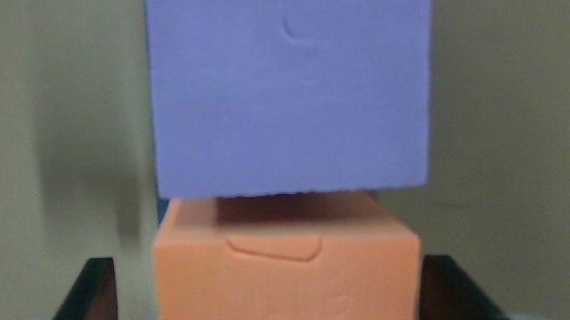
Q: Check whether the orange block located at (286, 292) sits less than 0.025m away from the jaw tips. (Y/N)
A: N
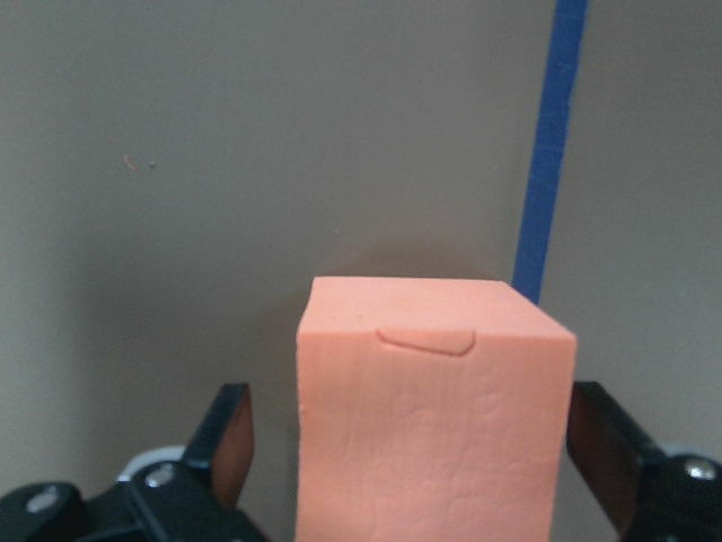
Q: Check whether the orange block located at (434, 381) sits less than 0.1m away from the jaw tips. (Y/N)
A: Y
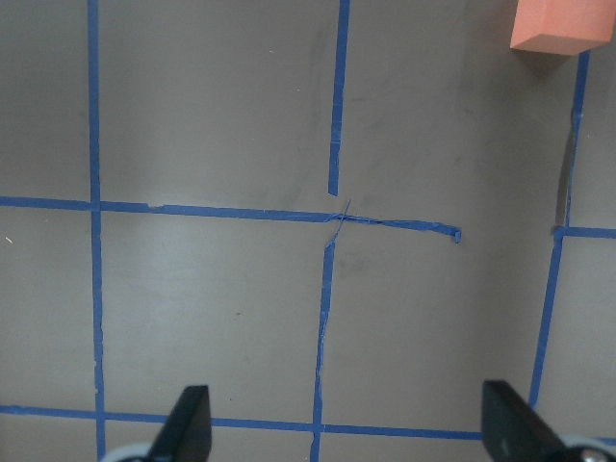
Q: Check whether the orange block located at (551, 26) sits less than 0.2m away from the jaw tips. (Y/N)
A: N
